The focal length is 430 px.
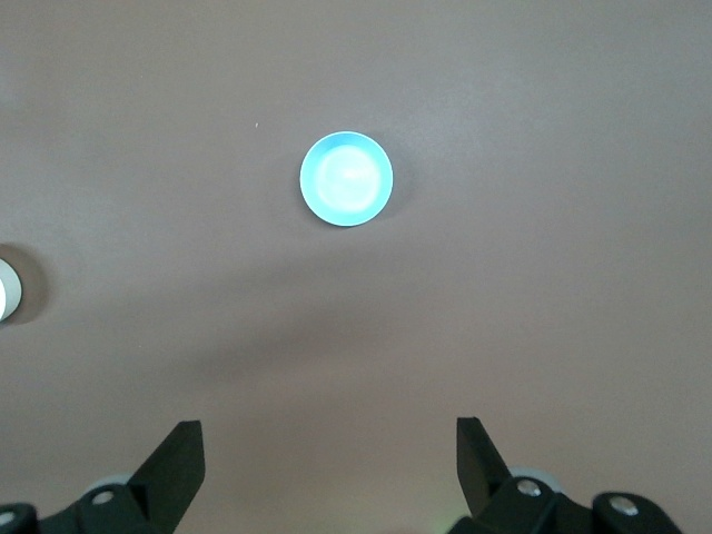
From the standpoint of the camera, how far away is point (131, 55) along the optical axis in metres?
0.582

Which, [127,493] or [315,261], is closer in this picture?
[127,493]

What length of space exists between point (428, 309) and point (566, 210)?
0.238 m

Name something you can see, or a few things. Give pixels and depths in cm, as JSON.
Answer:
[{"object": "blue bowl", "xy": [346, 179], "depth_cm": 59.4}, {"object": "white bowl", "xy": [7, 284], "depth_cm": 60.7}]

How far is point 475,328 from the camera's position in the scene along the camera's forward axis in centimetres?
63.2

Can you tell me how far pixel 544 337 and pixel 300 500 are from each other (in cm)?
45.6

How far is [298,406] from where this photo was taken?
2.156ft

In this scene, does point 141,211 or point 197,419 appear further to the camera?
point 197,419

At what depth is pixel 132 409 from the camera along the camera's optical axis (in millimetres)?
666

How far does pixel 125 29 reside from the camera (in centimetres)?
57.7

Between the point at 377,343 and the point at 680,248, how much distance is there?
1.484ft

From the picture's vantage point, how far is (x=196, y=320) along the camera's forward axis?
25.22 inches

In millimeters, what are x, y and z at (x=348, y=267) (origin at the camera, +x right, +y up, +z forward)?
(-15, 2, 623)

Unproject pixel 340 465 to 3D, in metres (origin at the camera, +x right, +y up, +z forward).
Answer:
(-0.028, -0.308, 0.671)

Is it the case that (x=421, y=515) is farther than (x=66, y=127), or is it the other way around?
(x=421, y=515)

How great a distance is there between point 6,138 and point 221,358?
436 millimetres

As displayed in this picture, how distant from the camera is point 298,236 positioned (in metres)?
0.617

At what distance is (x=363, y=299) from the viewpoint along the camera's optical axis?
24.78 inches
